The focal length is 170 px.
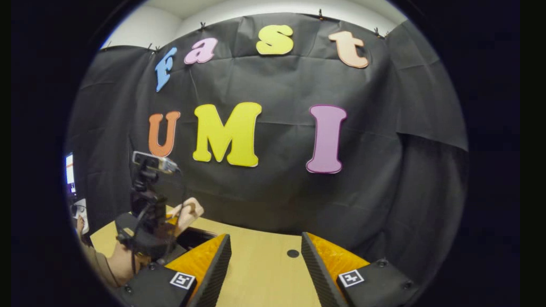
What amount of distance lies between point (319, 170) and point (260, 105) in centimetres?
42.1

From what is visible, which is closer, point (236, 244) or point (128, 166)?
point (236, 244)

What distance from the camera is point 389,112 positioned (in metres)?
0.708

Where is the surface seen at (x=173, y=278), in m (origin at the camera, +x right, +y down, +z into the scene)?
(-0.051, 0.070, 0.054)

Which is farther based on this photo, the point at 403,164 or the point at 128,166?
the point at 128,166

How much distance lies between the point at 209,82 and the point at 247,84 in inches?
8.73

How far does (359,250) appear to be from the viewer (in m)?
0.738

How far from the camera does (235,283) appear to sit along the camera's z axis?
0.431 metres

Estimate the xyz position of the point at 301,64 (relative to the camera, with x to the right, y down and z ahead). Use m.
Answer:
(0.144, -0.495, 0.744)

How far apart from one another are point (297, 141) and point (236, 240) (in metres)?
0.588

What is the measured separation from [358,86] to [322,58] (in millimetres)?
233

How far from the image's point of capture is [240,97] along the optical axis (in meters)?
0.795

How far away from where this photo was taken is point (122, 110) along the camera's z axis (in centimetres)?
87.9

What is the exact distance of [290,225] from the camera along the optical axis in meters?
0.786

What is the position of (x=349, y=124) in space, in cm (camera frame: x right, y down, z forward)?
(33.1, -15.2, 70.2)

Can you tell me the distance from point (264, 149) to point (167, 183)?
680 millimetres

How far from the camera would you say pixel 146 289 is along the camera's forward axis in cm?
3.9

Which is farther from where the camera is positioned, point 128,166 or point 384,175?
point 128,166

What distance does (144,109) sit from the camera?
3.155ft

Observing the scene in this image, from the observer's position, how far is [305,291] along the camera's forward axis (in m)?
0.409

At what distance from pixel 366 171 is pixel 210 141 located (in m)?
0.764
